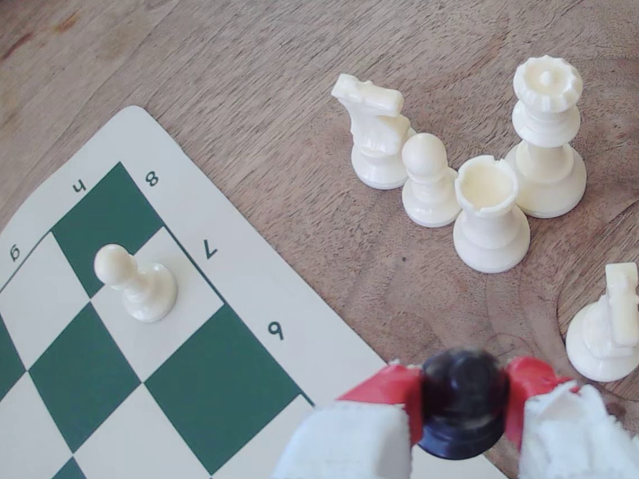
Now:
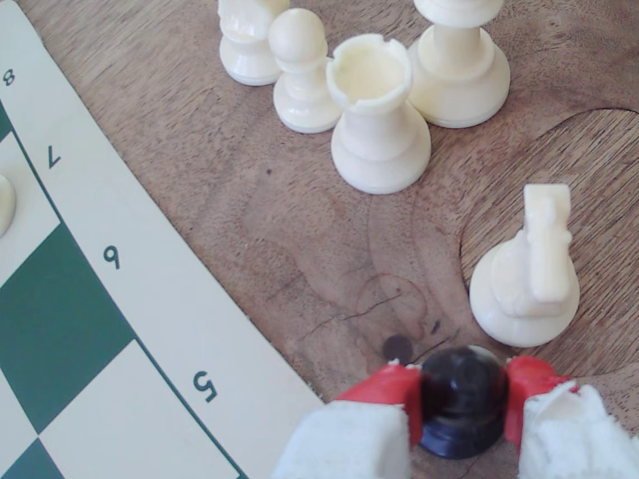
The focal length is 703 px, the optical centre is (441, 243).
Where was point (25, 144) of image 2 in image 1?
[179, 238]
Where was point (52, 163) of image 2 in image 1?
[209, 254]
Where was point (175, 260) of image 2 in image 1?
[332, 330]
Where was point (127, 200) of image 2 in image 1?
[285, 284]
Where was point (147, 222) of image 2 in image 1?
[305, 301]
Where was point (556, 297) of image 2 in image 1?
[630, 342]
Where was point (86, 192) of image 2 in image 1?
[246, 278]
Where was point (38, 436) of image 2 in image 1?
[211, 477]
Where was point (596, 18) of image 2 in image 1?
out of view
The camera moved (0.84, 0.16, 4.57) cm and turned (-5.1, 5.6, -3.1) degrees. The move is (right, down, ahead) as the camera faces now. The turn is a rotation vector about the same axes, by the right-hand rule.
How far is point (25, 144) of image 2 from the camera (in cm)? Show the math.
In image 1: (179, 238)
Lens distortion: too large to triangulate
Depth by eye ≈ 15.1 cm
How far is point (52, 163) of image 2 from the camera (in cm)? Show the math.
In image 1: (209, 254)
Lens distortion: too large to triangulate
Depth by eye ≈ 14.9 cm
